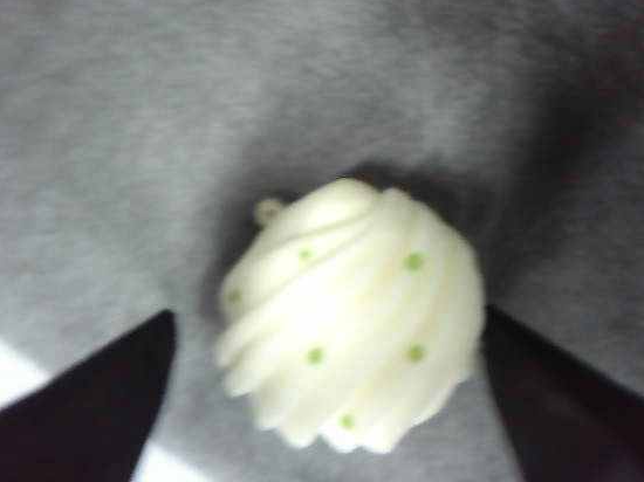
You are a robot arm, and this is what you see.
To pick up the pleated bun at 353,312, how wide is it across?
~55 mm
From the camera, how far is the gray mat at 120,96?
~122 mm
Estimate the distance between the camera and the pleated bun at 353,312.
~98 mm
